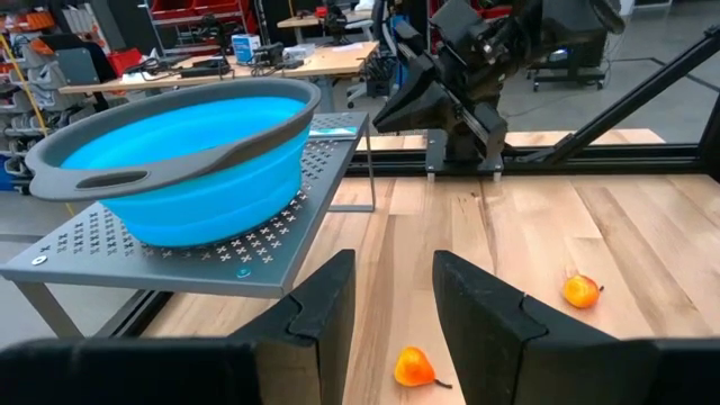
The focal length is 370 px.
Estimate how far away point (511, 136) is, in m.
0.728
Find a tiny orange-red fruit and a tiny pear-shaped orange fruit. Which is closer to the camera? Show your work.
Tiny orange-red fruit: at (581, 291), depth ≈ 36.1 cm
Tiny pear-shaped orange fruit: at (413, 370), depth ≈ 31.0 cm
Comparison: 31.0 < 36.1
Closer: tiny pear-shaped orange fruit
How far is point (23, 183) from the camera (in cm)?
276.1
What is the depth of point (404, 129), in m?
0.390
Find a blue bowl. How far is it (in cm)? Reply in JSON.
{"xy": [183, 134], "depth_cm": 34.7}
